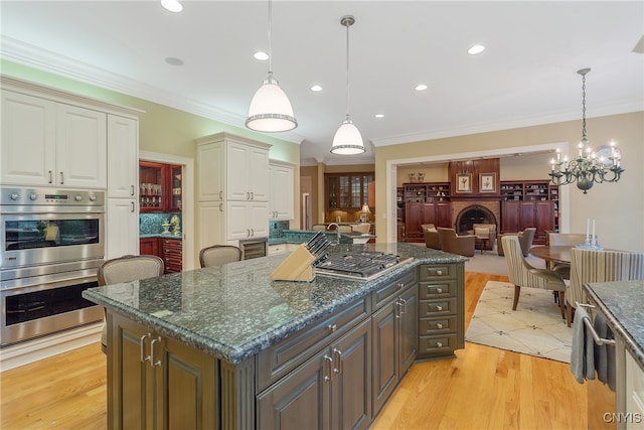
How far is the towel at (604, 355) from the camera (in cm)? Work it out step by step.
Edge pixels: (602, 314), (602, 382)
True size ≈ 29.5 cm
Apparent size = 382 - 314 = 68 px
Focal length ≈ 300 px
Distance from the camera = focal length × true size / apparent size = 300 × 29.5 / 68 = 130.1 cm
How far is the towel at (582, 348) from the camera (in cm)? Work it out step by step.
Edge pixels: (580, 305), (583, 382)
True size ≈ 33.6 cm
Apparent size = √((583 - 580)² + (382 - 305)²) = 77 px
Distance from the camera = focal length × true size / apparent size = 300 × 33.6 / 77 = 130.9 cm
